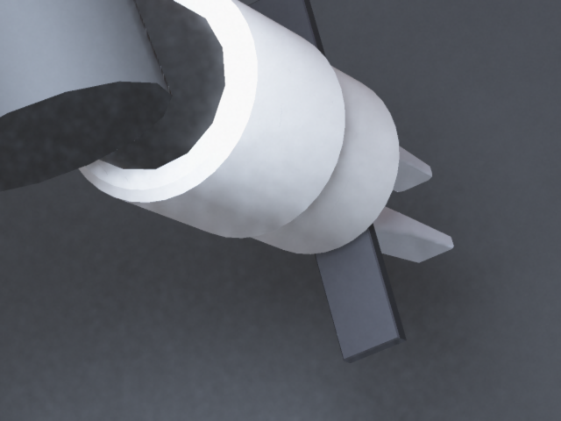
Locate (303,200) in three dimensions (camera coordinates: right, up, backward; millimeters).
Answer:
(7, 3, -617)

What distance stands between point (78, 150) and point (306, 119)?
88 mm

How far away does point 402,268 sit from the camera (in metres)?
0.881

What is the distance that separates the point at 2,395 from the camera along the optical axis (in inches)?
34.07

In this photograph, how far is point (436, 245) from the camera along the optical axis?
72.7 centimetres

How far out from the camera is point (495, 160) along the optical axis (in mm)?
894

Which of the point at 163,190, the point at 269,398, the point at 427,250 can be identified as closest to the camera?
the point at 163,190

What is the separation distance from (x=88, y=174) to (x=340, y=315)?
111 mm

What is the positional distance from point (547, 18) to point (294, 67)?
0.336 metres

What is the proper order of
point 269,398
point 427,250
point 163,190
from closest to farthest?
1. point 163,190
2. point 427,250
3. point 269,398

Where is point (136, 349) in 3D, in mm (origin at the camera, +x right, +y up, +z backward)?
(-61, -59, -871)

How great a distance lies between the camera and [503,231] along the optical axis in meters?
0.885

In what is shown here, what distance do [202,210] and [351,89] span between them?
76 millimetres

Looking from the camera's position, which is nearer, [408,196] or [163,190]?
[163,190]

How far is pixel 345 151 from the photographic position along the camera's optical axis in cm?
62.9

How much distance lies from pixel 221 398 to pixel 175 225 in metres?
0.078

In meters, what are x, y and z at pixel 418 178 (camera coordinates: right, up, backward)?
(0.050, 0.012, -0.746)

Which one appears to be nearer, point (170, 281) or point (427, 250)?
point (427, 250)

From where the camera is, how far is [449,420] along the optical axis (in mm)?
865

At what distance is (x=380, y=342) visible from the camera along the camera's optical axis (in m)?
0.653

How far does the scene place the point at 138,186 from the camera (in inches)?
22.95

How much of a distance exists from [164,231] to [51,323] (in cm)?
6.3

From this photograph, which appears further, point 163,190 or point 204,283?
point 204,283
